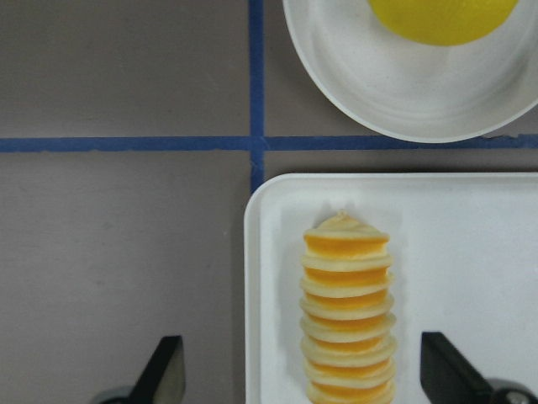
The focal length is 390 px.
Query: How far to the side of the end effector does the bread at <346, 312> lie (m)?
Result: right: 0.037
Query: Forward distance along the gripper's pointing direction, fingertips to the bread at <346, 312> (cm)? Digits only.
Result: 9.2
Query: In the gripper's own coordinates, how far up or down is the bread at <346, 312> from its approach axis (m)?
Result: down: 0.024
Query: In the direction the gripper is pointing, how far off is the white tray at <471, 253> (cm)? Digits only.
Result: 13.3
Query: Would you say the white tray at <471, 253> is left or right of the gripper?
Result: right
